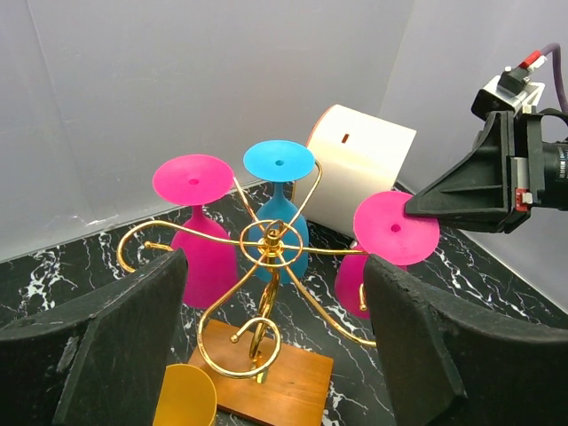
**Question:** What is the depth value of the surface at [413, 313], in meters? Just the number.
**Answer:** 0.094

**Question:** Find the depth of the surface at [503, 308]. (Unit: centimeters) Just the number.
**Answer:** 66.4

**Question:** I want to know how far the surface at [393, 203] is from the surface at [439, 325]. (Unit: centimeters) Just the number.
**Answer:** 25.4

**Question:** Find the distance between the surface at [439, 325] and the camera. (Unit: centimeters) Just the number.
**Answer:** 7.9

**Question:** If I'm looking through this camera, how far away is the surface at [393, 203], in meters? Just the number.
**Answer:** 0.321

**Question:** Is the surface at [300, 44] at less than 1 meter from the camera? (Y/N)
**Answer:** Y.

